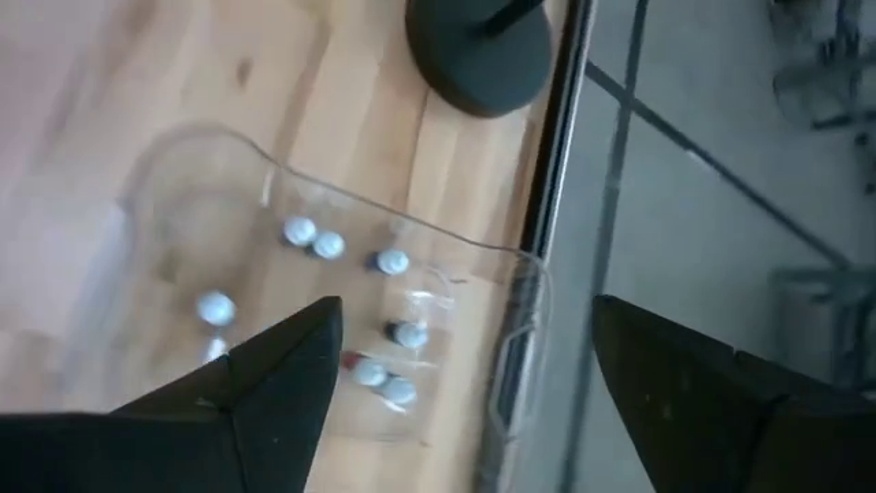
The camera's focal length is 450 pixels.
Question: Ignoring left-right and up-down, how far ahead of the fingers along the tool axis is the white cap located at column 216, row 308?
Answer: Estimated 13.5 cm.

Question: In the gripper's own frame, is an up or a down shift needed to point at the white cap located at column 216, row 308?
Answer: Shift down.

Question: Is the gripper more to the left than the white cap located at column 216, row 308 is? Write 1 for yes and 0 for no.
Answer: 0

